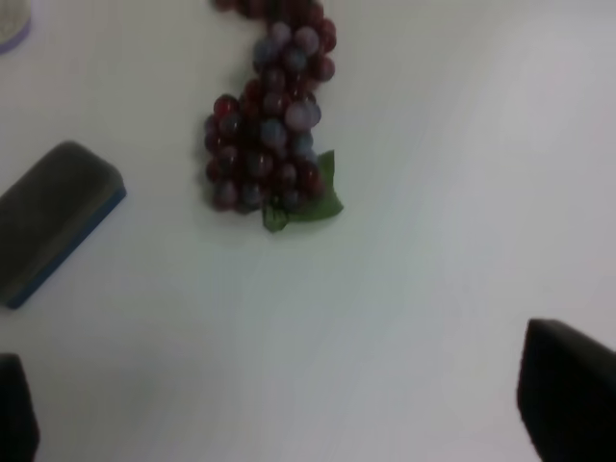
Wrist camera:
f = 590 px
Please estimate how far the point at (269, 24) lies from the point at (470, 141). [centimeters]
19.3 cm.
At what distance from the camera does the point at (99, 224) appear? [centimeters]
41.7 cm.
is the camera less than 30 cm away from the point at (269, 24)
No.
